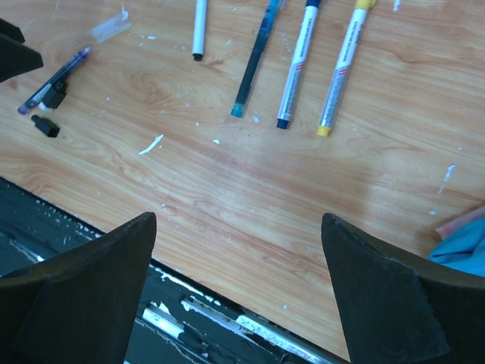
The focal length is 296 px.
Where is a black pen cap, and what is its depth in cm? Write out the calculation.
Position in the image: (45, 125)
Endpoints: (32, 115), (57, 135)
Size in the image = √((57 - 32)² + (135 - 115)²) = 32 px
Real size ≈ 3.4 cm
Distance = focal length · real size / size in the image = 296 · 3.4 / 32 = 31.4 cm
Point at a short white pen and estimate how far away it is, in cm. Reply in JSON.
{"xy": [199, 26], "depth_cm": 26.7}
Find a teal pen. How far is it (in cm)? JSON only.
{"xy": [257, 61], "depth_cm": 25.4}
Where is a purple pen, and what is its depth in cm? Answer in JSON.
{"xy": [57, 76], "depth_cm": 32.3}
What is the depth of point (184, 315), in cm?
30.0
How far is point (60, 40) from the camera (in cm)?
32.6
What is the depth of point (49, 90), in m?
0.32
